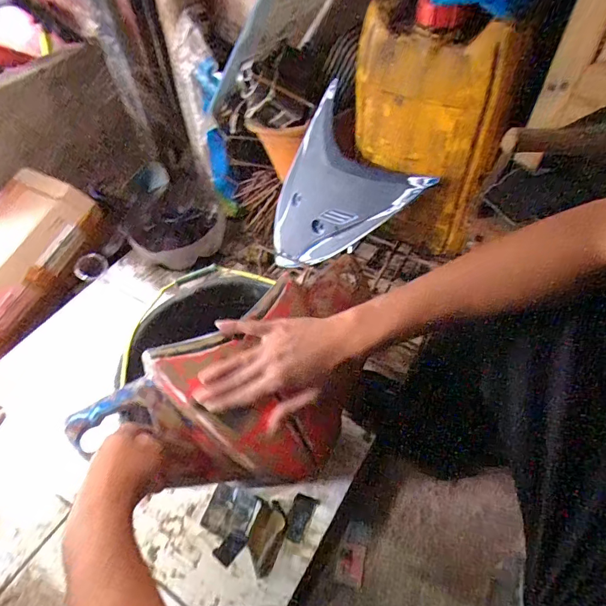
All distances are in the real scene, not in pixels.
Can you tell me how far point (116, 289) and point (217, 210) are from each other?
0.339 m

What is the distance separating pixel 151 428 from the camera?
457 mm

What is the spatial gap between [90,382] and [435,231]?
0.772 metres

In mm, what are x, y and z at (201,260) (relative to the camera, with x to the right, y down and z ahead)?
(-265, -112, 1090)

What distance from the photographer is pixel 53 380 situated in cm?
91.1

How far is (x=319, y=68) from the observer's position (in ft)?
2.860

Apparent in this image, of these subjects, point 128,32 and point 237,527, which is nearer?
point 237,527

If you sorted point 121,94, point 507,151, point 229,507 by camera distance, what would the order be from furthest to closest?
point 121,94, point 229,507, point 507,151

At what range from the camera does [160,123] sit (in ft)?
3.889

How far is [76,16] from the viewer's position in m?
1.233

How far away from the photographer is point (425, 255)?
825 mm

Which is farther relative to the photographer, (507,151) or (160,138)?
(160,138)

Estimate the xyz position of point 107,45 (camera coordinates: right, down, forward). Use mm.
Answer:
(-476, -628, 1013)

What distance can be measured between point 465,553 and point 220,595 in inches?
16.23

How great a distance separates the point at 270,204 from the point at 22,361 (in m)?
0.672

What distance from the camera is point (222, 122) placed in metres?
0.934

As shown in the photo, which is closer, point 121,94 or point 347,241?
point 347,241

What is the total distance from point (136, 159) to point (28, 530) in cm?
98.1

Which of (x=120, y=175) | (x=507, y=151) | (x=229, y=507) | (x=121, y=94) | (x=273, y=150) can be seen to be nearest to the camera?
(x=507, y=151)

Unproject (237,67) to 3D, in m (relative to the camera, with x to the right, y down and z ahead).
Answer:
(-0.118, -0.427, 0.754)

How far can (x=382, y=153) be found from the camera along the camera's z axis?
27.61 inches

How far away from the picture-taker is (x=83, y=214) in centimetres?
104.5

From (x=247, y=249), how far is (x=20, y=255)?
1.774 ft
